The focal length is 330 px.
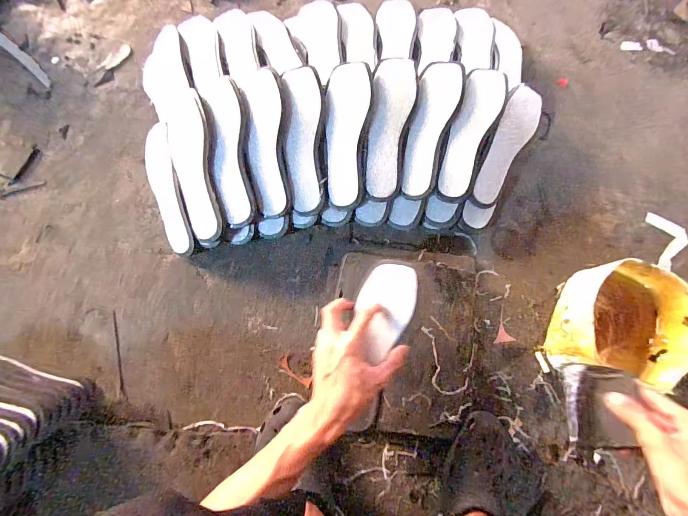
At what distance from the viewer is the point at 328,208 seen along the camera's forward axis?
0.59m

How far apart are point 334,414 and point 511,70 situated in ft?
2.31

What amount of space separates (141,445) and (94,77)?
0.77 metres

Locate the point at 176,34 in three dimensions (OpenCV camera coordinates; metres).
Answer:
(-0.340, -0.453, 0.662)

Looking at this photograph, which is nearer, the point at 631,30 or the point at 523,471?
the point at 523,471

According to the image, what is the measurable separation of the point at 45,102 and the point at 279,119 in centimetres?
55.9

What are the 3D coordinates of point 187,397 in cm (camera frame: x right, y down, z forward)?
(-27.5, 24.4, 57.2)

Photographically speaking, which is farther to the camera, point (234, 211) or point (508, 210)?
point (508, 210)

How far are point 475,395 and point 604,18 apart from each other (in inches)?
35.14

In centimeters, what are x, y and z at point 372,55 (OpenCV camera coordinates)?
(5.4, -38.4, 61.7)

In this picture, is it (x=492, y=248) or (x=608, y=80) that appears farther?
(x=608, y=80)

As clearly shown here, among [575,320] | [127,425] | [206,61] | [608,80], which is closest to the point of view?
[575,320]

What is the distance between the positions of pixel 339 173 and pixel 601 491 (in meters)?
0.68

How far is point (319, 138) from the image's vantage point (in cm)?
56.9

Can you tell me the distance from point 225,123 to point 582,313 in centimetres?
64.3

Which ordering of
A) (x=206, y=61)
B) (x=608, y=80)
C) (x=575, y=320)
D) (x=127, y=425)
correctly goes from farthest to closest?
(x=608, y=80), (x=206, y=61), (x=127, y=425), (x=575, y=320)

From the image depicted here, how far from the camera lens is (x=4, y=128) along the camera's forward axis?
68.7 centimetres

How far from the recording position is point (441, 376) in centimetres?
54.1

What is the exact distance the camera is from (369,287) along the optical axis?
502mm

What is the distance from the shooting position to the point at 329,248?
610 millimetres

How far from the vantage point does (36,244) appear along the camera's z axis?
66.8 cm

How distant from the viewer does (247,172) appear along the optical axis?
1.828 ft

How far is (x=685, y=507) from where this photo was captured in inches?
12.06
